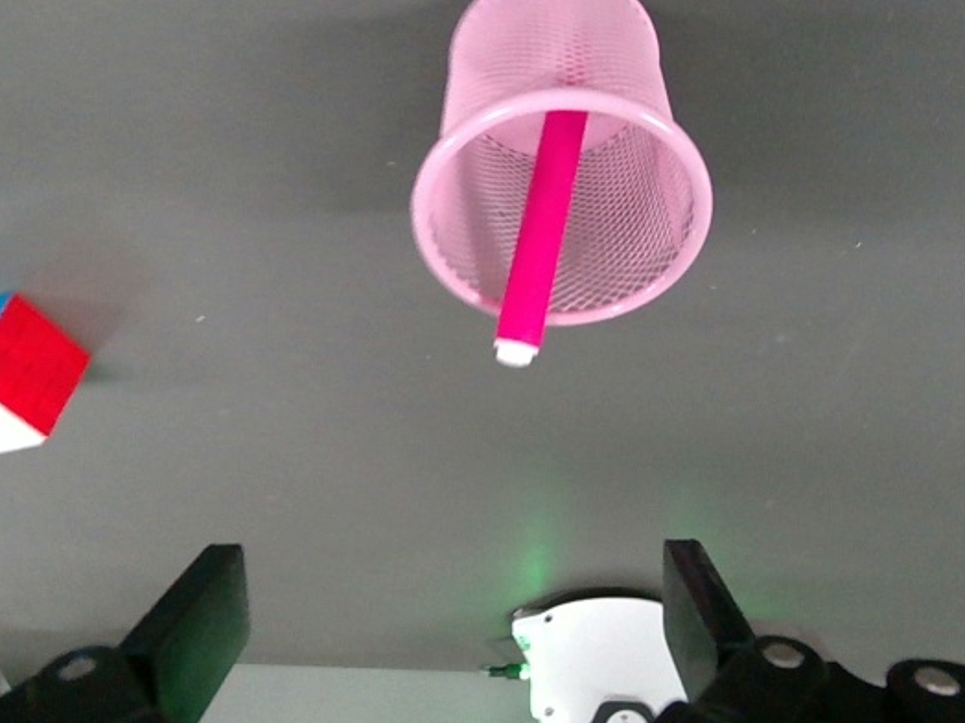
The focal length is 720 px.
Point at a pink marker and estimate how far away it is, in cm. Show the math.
Position in the image: (520, 337)
Edges: (519, 233), (562, 242)
Size in the image = √((562 − 519)² + (242 − 233)²) = 44 px
Real size ≈ 1.4 cm
Depth = focal length × real size / size in the image = 720 × 1.4 / 44 = 22.9 cm
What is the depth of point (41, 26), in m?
0.28
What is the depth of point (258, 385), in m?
0.44
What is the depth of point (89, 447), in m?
0.50
